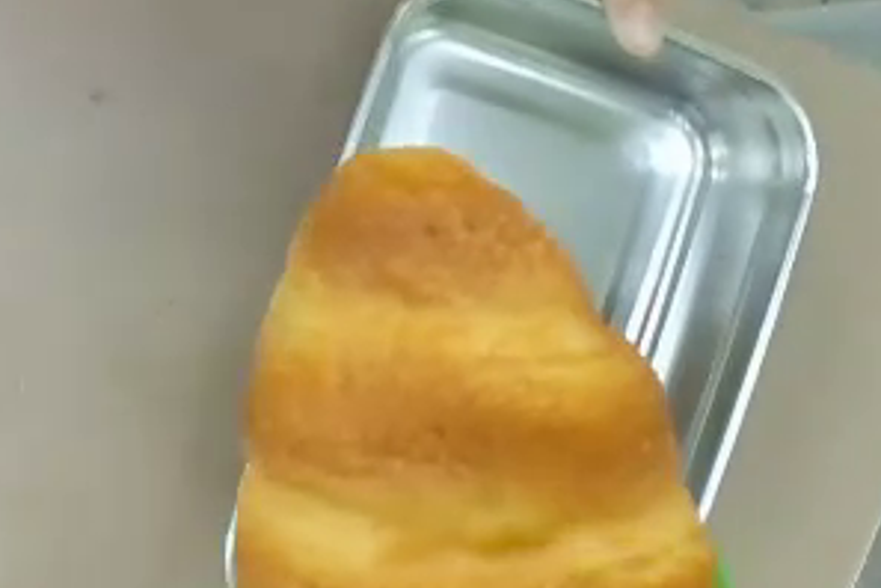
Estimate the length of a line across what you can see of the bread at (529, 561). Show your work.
True size ~ 5.0 cm
Opposite edges: (238, 561), (710, 561)
Apparent size = 710 - 238 = 472 px
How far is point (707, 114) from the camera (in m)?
0.31
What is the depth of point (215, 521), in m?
0.32
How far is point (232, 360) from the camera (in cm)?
30.8
